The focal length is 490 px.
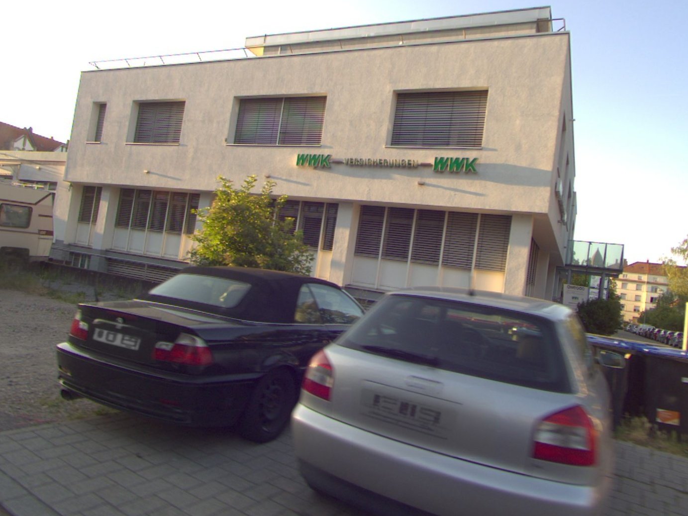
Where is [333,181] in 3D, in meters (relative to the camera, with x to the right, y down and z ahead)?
(-0.35, -2.36, 15.85)

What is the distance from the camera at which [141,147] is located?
65.3 ft

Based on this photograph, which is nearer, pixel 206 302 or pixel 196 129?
pixel 206 302

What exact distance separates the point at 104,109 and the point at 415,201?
15.1 meters

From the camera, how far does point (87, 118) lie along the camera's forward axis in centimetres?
2151

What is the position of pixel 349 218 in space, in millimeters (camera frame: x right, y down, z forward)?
(185, -1225, 15954)

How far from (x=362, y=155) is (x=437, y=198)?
2.84 m

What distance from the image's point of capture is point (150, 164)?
19.6 metres

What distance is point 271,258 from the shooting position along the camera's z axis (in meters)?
9.72

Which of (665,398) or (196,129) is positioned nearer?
(665,398)

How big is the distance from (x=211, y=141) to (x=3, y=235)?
23.6 ft

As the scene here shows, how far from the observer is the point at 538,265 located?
2070 cm

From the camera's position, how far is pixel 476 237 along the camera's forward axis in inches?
568

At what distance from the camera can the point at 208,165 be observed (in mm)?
18239

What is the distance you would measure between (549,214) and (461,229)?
99.2 inches

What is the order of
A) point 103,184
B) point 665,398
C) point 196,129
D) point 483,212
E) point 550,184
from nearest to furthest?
point 665,398, point 550,184, point 483,212, point 196,129, point 103,184

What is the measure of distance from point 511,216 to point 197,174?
37.2ft

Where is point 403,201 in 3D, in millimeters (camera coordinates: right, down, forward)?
(1786, -1630, 14731)

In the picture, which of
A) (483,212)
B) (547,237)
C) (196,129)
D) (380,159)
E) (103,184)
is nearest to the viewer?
(483,212)

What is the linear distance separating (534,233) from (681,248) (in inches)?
2450

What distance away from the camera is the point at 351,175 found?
1557cm

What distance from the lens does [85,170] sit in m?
21.2

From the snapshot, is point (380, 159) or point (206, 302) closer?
point (206, 302)
